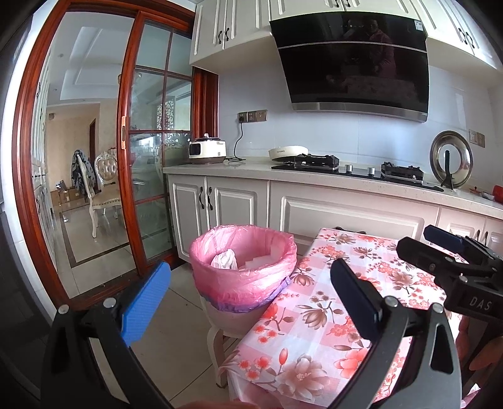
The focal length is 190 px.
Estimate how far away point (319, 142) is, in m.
1.195
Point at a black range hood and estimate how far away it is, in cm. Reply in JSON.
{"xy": [352, 63], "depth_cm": 73.8}
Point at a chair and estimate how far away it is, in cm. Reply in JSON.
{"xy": [106, 192], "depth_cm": 218.9}
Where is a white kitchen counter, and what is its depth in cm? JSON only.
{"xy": [251, 168], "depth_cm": 87.2}
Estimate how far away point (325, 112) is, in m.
1.110
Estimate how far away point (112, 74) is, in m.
2.677
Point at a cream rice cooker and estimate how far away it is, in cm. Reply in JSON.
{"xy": [207, 153], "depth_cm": 127.0}
